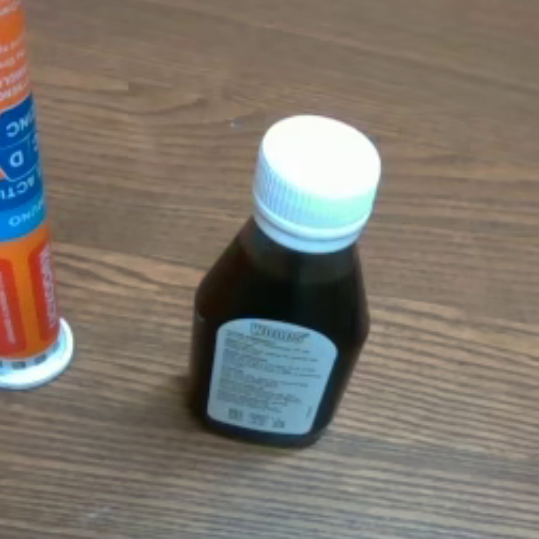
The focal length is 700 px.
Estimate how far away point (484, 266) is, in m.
0.327
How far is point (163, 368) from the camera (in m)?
0.252
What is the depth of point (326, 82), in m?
0.393
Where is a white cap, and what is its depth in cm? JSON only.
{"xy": [317, 176], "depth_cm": 15.9}
